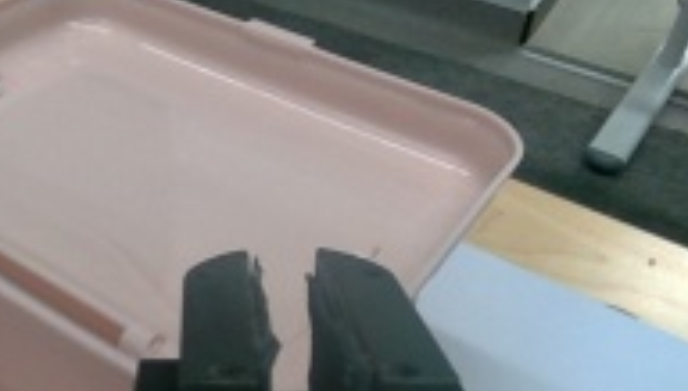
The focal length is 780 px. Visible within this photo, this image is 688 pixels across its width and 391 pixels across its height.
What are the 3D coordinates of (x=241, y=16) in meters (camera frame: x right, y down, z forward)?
(-0.234, -0.400, 1.778)

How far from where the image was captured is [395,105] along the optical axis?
307 mm

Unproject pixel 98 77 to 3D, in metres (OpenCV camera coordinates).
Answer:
(-0.103, -0.050, 0.322)

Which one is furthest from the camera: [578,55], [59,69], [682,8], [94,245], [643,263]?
[578,55]

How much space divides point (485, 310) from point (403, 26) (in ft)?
4.825

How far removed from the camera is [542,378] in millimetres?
334

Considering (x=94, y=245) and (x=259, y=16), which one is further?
(x=259, y=16)

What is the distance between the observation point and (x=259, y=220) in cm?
26.6

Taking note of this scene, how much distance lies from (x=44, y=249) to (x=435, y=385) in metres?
0.193

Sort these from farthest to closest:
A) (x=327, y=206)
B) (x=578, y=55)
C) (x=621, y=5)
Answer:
1. (x=621, y=5)
2. (x=578, y=55)
3. (x=327, y=206)

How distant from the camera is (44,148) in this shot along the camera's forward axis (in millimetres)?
279

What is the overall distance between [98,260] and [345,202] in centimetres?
8.9

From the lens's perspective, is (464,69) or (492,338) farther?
(464,69)

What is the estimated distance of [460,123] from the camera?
299 millimetres

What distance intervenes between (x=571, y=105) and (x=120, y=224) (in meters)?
1.464

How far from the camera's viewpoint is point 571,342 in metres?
0.350

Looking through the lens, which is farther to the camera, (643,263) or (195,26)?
(643,263)

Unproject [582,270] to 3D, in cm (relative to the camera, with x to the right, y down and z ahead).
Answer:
(11.7, 3.9, 41.1)

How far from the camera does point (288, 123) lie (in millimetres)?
312

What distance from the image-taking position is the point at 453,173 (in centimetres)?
29.8

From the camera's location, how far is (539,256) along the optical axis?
41.6cm

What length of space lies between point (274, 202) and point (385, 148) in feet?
0.177

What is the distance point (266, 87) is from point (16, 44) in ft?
0.364
